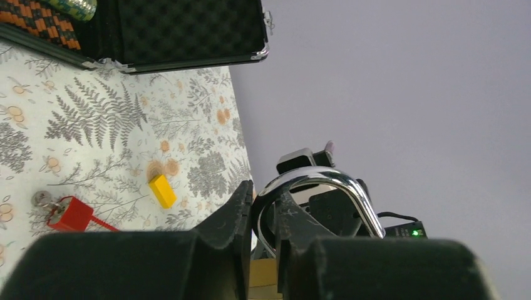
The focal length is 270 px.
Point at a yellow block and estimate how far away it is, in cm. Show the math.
Pixel: (162, 190)
Opposite edges: (154, 176), (172, 206)
Apparent size = sqrt((172 - 154)^2 + (206 - 176)^2) = 35 px
Real size ≈ 5.6 cm
Depth = focal length * real size / apparent size = 270 * 5.6 / 35 = 43.2 cm
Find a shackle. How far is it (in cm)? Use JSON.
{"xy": [350, 187], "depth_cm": 13.7}
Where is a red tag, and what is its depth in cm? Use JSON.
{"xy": [74, 214], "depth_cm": 27.8}
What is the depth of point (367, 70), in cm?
69.5
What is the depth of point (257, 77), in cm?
79.0
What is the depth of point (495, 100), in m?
0.61
